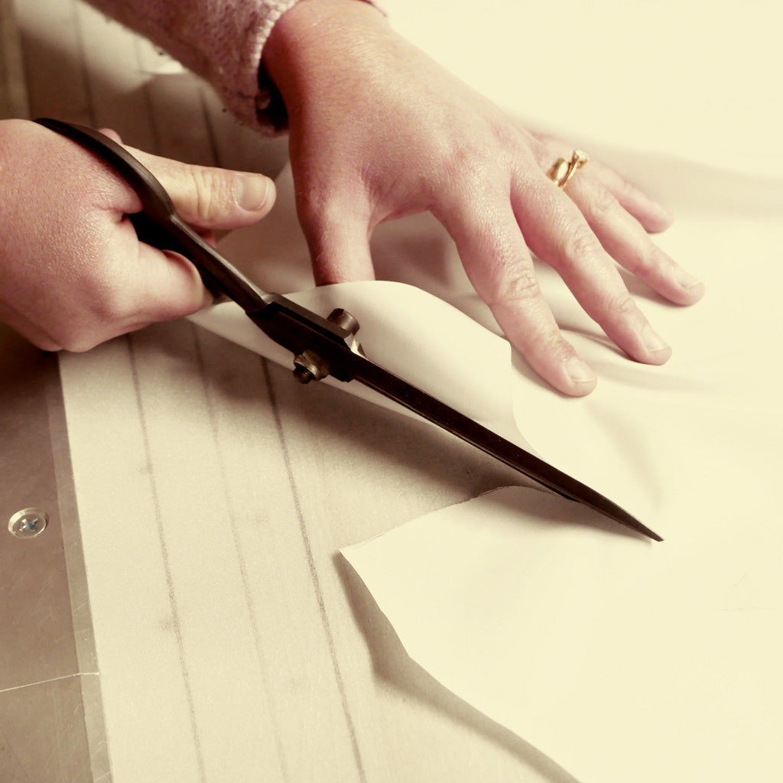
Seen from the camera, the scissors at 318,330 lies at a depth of 41.8 cm.
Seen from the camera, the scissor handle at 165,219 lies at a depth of 42.7 cm.
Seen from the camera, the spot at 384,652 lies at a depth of 40.1 cm.
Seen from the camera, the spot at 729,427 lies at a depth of 43.0 cm.
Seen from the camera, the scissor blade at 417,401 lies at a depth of 41.0 cm.
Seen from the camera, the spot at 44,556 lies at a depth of 41.8 cm.
